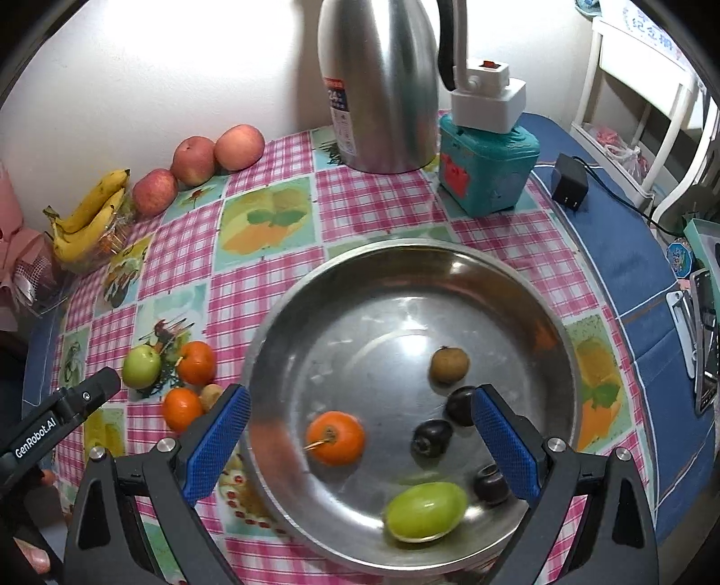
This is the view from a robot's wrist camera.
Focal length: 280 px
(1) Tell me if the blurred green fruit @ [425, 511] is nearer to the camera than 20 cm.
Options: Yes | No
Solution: Yes
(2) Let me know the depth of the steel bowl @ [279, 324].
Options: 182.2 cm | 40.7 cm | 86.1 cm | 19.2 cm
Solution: 19.2 cm
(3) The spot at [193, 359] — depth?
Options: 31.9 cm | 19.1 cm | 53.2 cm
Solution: 19.1 cm
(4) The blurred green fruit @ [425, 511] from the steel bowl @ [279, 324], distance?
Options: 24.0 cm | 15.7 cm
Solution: 15.7 cm
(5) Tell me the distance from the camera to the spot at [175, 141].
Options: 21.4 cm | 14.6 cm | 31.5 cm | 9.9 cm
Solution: 31.5 cm
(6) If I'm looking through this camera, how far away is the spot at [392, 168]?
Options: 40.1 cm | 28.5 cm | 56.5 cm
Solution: 28.5 cm
